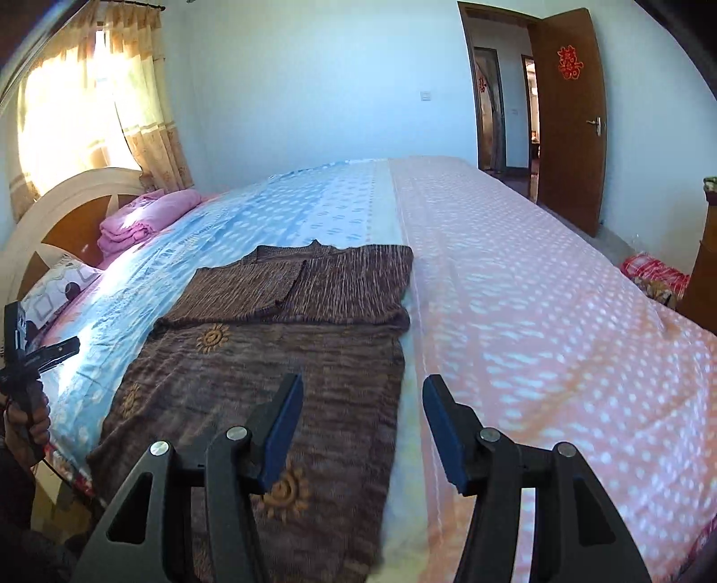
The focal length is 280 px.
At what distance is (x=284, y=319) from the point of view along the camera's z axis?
337mm

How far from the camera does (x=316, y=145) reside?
6.772 ft

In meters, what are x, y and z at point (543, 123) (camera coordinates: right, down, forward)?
(1.794, -1.829, 1.796)

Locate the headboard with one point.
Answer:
(58, 211)

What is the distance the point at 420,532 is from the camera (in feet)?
0.476

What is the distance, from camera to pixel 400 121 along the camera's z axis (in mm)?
1910

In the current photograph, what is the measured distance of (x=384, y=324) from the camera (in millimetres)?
300

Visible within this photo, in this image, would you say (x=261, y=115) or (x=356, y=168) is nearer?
(x=356, y=168)

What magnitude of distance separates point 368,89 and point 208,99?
1.499 metres

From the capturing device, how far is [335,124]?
6.400ft

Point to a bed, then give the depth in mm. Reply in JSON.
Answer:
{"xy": [516, 314], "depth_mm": 283}

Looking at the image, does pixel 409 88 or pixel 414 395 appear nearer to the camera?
pixel 414 395

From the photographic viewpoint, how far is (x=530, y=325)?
0.265m

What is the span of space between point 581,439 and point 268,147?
2663 mm

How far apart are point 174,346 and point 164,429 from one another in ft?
0.440

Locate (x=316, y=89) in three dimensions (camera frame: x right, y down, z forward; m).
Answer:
(-0.379, -1.846, 1.748)

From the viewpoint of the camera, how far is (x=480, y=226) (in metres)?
0.481

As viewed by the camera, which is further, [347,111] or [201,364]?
[347,111]

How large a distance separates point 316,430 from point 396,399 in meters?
0.075
